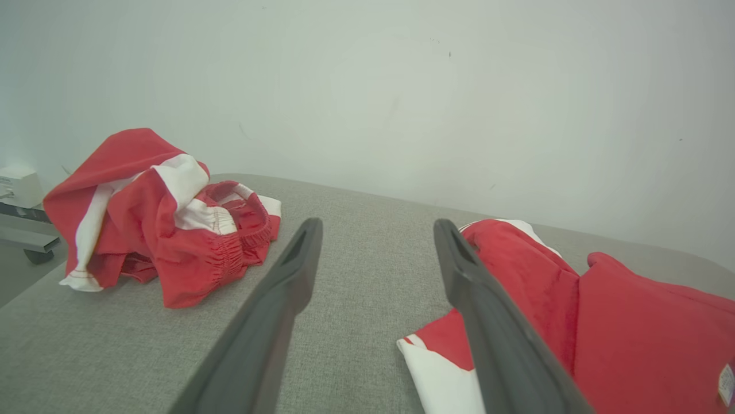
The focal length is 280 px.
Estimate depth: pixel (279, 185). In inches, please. 18.0
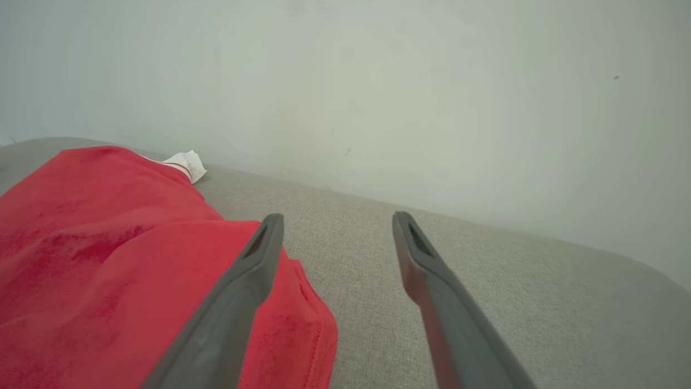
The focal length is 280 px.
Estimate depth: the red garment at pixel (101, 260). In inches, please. 7.9
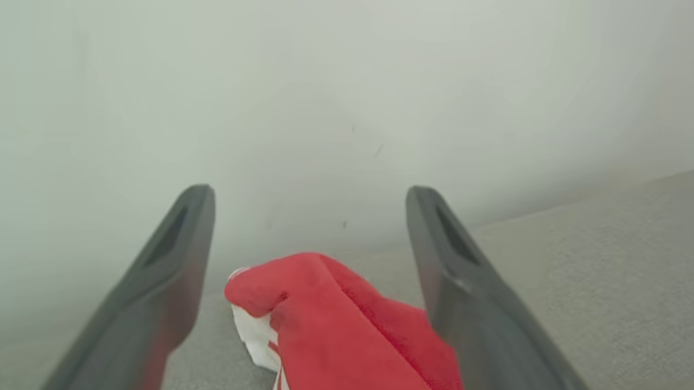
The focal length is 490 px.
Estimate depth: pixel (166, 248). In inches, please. 3.4
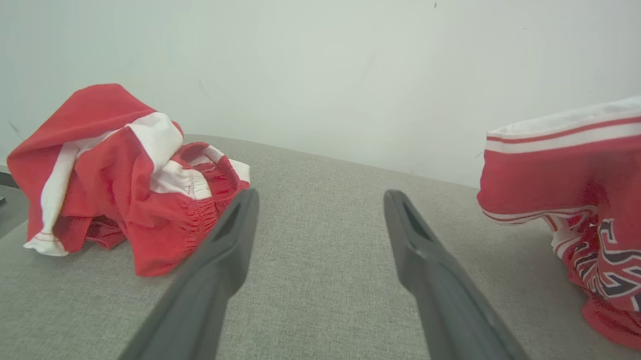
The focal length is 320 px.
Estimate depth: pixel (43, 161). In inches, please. 9.2
